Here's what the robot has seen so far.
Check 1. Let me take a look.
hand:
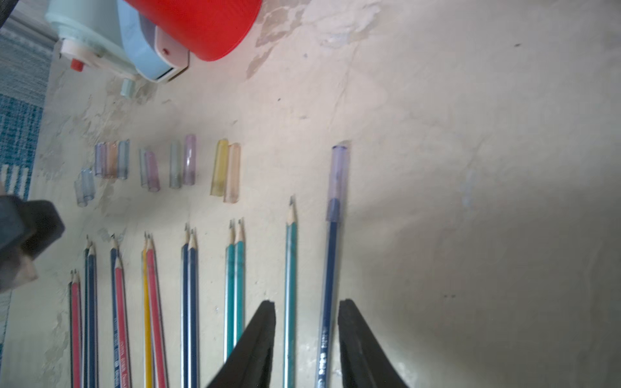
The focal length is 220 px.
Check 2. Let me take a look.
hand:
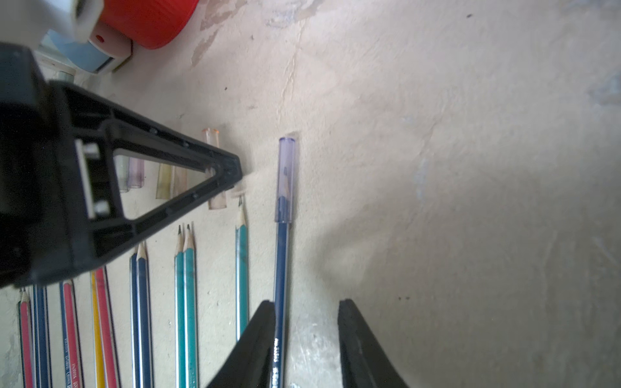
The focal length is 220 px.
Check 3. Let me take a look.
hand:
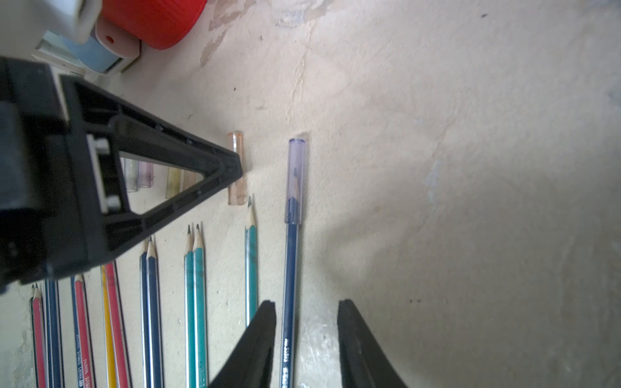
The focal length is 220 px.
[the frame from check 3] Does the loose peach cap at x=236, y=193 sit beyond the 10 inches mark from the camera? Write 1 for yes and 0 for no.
0
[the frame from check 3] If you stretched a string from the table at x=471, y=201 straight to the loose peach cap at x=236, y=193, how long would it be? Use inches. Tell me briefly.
About 5.4 inches apart.
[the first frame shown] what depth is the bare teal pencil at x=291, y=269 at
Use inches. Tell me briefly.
Somewhere near 6.0 inches.
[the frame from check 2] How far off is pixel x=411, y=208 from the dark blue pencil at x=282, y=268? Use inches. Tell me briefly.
Roughly 3.0 inches in a straight line.
